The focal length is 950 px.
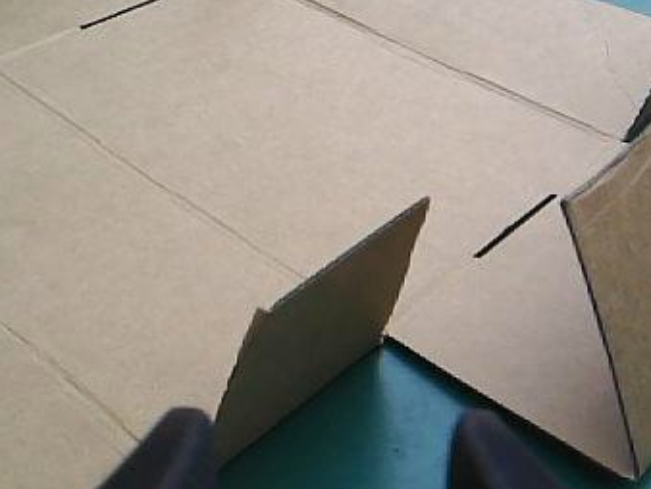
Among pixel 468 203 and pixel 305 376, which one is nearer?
pixel 305 376

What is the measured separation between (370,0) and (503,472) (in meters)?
0.497

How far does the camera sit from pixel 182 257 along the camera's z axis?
38.8 centimetres

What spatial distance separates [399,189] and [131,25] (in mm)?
201

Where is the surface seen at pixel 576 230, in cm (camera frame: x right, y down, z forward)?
(7.2, -0.4, 27.2)

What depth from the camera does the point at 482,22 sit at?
553 mm

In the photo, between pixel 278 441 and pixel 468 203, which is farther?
pixel 468 203

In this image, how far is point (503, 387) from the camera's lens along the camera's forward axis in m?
0.343

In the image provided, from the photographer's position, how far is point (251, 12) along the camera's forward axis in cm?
55.0

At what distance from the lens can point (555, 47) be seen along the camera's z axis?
533mm

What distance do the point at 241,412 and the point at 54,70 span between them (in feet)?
0.888

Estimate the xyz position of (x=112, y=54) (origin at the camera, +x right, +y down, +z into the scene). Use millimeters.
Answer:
(-114, -102, 508)

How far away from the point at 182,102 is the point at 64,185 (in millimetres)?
84

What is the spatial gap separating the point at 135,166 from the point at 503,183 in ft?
0.553

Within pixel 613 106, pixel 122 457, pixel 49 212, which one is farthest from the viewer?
pixel 613 106

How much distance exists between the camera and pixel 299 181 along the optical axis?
0.432m

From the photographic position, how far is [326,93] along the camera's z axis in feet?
1.609

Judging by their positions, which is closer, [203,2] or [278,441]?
[278,441]

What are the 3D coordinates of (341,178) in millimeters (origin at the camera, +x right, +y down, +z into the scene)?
(8, -31, 436)

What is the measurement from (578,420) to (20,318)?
207 millimetres

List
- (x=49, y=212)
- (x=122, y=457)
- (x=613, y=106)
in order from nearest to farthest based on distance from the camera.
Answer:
1. (x=122, y=457)
2. (x=49, y=212)
3. (x=613, y=106)

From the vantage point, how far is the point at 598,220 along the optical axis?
27.9 centimetres

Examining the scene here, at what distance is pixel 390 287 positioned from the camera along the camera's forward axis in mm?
322
